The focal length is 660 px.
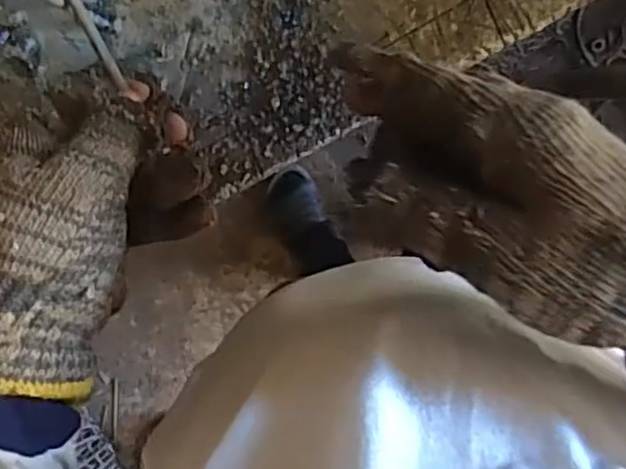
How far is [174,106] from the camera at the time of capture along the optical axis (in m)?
0.340

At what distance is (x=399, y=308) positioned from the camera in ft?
1.010

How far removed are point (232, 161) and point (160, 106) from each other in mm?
55

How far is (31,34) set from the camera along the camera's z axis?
1.170 feet

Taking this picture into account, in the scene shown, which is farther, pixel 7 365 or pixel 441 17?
pixel 441 17

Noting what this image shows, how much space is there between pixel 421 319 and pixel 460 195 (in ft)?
0.245

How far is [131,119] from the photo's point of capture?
294 millimetres

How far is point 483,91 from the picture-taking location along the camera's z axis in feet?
0.819

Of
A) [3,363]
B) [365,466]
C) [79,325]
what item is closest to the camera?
[365,466]

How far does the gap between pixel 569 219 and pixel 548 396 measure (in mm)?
88

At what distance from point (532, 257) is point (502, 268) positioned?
1.1cm

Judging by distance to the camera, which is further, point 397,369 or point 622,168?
point 397,369

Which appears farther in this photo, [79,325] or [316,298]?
[316,298]

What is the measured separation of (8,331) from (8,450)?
0.051 meters

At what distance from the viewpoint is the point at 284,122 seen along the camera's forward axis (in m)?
0.358

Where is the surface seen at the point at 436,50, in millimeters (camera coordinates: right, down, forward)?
(67, -101, 352)

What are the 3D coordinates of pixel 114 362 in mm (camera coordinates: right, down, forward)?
(-400, 251, 1337)

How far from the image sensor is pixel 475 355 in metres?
0.292

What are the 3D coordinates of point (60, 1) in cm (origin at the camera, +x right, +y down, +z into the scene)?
(-12.4, -11.4, 30.0)

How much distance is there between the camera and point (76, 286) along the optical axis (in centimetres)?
27.7

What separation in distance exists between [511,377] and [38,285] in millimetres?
198

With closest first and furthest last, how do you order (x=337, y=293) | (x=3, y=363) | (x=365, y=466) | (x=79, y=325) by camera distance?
1. (x=365, y=466)
2. (x=3, y=363)
3. (x=79, y=325)
4. (x=337, y=293)

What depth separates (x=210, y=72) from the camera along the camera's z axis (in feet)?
1.177
